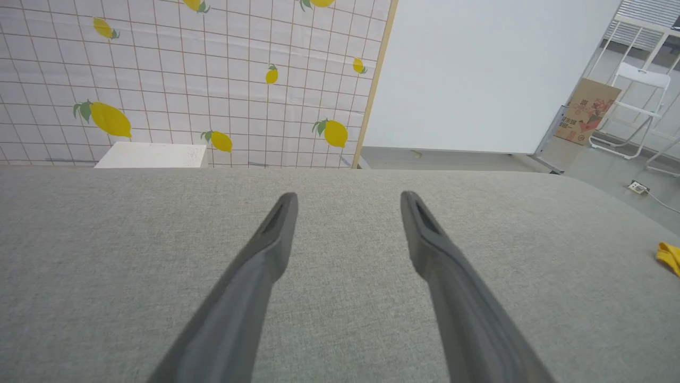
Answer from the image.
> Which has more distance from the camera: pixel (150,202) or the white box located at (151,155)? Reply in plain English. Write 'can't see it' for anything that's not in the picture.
Looks like the white box located at (151,155).
